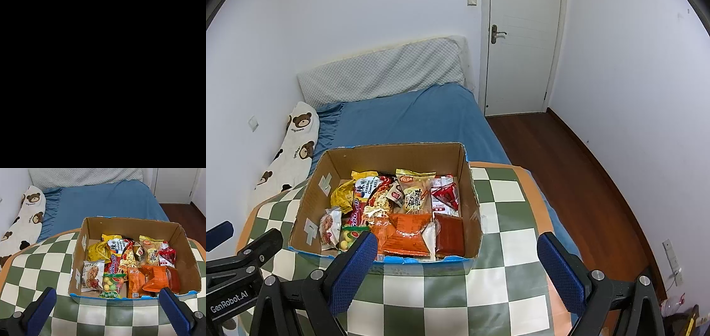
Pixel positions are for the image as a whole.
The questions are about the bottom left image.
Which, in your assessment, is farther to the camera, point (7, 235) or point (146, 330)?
point (7, 235)

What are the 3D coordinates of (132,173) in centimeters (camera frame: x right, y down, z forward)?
(36.0, -98.1, 134.3)

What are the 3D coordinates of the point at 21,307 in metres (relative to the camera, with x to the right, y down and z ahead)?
(-0.269, 0.182, 0.321)

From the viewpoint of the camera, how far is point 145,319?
31.0 centimetres

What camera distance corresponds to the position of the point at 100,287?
0.320 m

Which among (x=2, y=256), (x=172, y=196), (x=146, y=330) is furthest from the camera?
(x=172, y=196)

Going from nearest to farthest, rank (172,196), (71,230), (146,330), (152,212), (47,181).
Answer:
(146,330), (71,230), (152,212), (47,181), (172,196)

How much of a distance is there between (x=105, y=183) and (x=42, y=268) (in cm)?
137.3

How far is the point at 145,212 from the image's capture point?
1.021 meters

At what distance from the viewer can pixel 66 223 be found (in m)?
1.035

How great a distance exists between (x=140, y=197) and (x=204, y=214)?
4.449 feet

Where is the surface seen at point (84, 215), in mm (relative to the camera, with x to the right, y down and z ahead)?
(-166, -316, 1069)

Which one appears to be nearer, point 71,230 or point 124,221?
point 124,221

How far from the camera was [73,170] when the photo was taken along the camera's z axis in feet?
4.150

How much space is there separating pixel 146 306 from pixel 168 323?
0.295 feet

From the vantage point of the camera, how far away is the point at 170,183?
4.941 ft

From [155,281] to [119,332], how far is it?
6.69 inches

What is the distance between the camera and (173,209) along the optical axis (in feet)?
5.782

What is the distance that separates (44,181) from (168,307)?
172.2cm

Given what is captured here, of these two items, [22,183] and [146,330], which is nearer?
[146,330]

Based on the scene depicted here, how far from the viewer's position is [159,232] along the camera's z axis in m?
0.408

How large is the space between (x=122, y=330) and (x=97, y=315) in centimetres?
8.3

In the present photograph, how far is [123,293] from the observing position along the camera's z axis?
345mm
